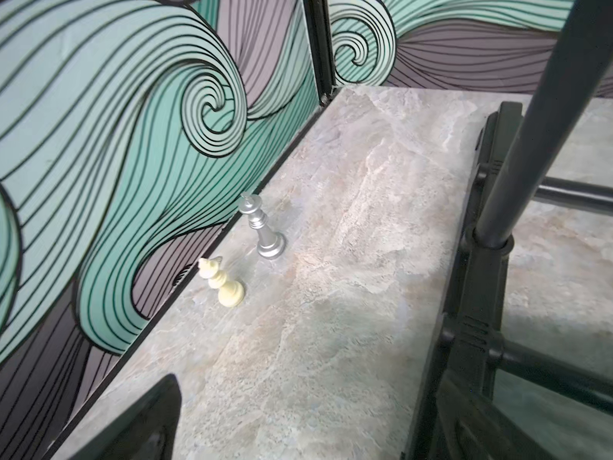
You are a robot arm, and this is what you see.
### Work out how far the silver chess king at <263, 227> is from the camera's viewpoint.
Maybe 0.262 m.

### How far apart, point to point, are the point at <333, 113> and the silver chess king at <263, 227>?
About 0.267 m, straight-line.

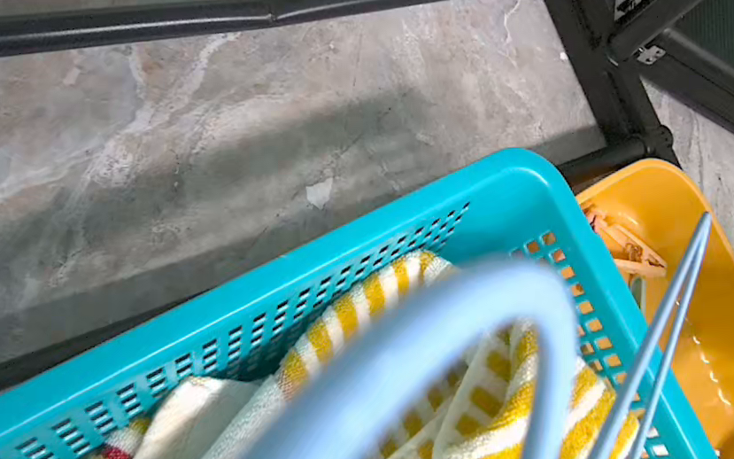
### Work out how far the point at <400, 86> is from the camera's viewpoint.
Maybe 0.425 m.

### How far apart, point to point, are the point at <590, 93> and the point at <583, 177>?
About 0.100 m, straight-line.

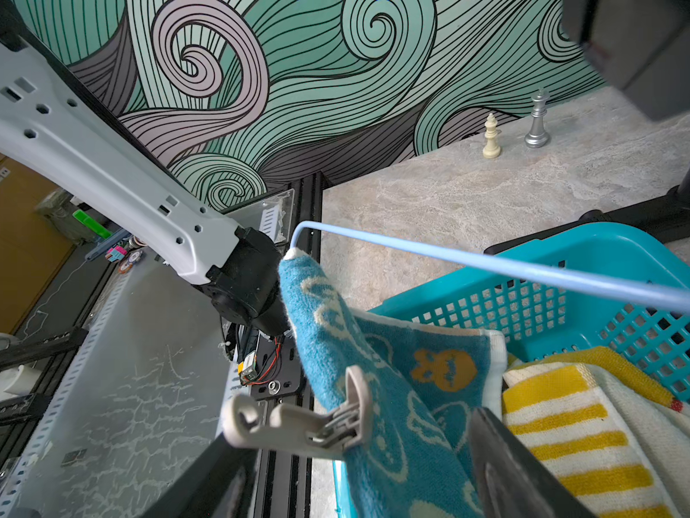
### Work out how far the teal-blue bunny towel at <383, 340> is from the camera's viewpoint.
Maybe 0.237 m.

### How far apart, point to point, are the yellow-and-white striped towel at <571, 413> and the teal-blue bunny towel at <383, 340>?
About 0.129 m, straight-line.

